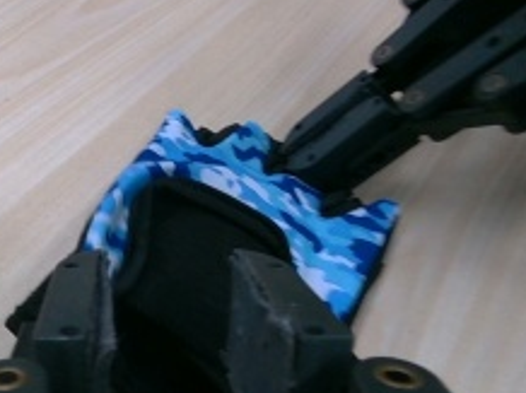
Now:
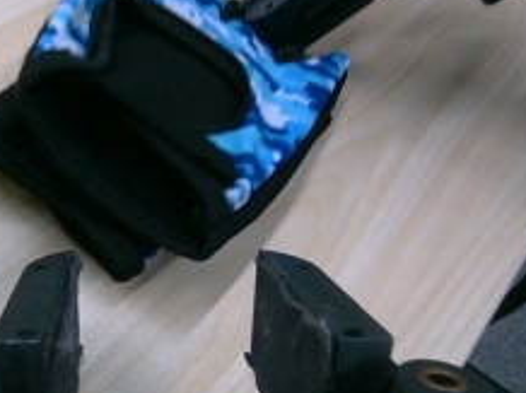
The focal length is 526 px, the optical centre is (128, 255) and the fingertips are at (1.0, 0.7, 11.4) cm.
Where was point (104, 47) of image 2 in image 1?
[142, 245]
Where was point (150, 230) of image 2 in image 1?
out of view
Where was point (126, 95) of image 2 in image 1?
[161, 311]
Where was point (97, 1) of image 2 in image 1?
[135, 194]
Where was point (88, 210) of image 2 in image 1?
out of view
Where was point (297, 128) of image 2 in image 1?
[342, 298]
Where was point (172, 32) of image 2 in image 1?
[210, 206]
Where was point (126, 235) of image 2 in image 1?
out of view
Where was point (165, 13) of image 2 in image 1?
[203, 189]
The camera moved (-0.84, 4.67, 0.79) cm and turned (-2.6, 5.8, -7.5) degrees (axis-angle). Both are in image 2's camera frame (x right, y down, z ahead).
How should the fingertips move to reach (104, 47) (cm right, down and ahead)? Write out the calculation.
Same point in image 1: (142, 245)
Lens distortion: small
Corrected for the turn = (142, 245) rotated by (2.6, -5.8, 7.5) degrees = (92, 220)
Parallax in y = 220 - 47 = 173 px
Pixels from centre = 220 - 255 = -35 px
Depth = (focal length · move down - pixels from centre · move ahead) / parallax = (526 · 4.67 - (-35) · 0.79) / 173 = (2456.42 - (-27.65)) / 173 = 2484.07 / 173 = 14.4 cm
Right of the camera = (x - centre x) · depth / focal length = (104 - 128) · 14.4 / 526 = -0.7 cm
Down from the camera = (y - centre y) · depth / focal length = (47 - 255) · 14.4 / 526 = -5.7 cm
From the fingertips = (right, down, depth) - fingertips = (-0.7, -5.7, 14.4) - (1.0, 0.7, 11.4) = (-1.7, -6.4, 3.0) cm
Between the fingers? no
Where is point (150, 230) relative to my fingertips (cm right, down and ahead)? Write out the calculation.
Same point in image 1: out of view, so can't triangulate
Estimated depth ≈ 13.7 cm
Right of the camera = (x - centre x) · depth / focal length = (150 - 128) · 13.7 / 526 = 0.6 cm
Down from the camera = (y - centre y) · depth / focal length = (230 - 255) · 13.7 / 526 = -0.7 cm
From the fingertips = (right, down, depth) - fingertips = (0.6, -0.7, 13.7) - (1.0, 0.7, 11.4) = (-0.4, -1.4, 2.3) cm
Between the fingers? no
